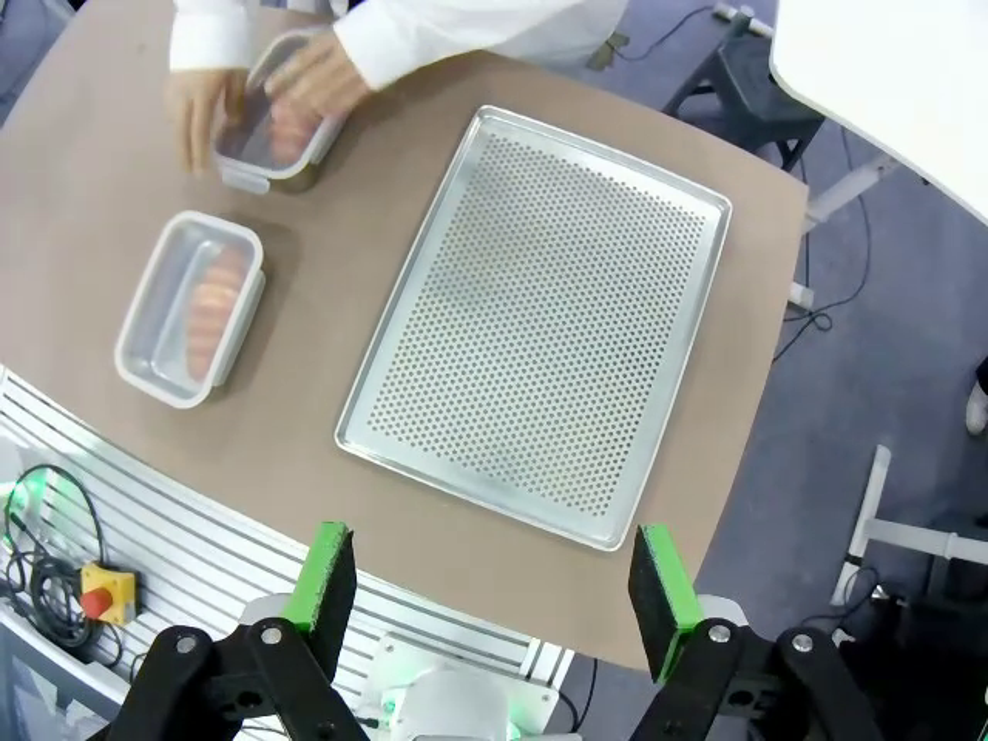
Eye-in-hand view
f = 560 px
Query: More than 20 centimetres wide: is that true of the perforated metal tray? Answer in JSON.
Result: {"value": true}
